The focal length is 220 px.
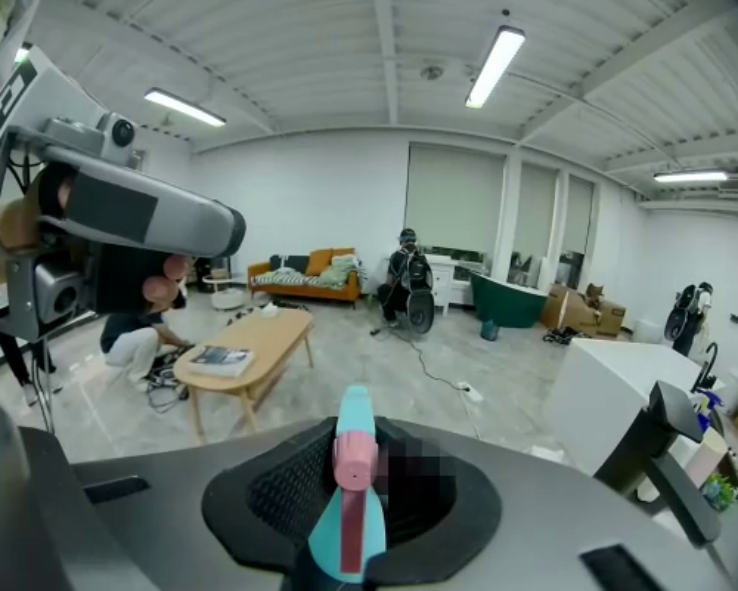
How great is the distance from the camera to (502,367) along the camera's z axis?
1768mm

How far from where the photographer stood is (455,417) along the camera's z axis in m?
1.190

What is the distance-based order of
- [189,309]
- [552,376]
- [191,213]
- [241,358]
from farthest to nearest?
[189,309], [552,376], [241,358], [191,213]

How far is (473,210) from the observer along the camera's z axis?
311.0 centimetres

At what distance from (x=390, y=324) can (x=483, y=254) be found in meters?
1.981

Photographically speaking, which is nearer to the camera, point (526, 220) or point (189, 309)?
point (189, 309)

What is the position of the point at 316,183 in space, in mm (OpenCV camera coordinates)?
(-754, -1659, 3093)

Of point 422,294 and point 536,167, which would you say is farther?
point 536,167

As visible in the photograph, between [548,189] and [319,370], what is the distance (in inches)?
161.68

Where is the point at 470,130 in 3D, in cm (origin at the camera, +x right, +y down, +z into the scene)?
(137.9, -222.9, 255.8)

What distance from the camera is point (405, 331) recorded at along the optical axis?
232.8cm

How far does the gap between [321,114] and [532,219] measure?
348.0 centimetres

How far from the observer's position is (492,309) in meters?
2.691

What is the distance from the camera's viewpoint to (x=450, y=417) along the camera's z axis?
1.192 m

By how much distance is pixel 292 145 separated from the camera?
296.6 centimetres

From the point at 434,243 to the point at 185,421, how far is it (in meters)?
3.445

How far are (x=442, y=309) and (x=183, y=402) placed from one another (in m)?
3.045

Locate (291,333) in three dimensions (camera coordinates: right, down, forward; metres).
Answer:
(-0.425, 0.205, 1.170)

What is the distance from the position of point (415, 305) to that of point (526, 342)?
4.809ft

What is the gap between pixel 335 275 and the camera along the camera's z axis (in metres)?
2.833

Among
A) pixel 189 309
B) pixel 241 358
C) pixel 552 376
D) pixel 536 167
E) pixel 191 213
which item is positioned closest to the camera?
pixel 191 213

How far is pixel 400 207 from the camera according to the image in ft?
10.117

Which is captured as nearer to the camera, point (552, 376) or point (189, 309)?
point (552, 376)
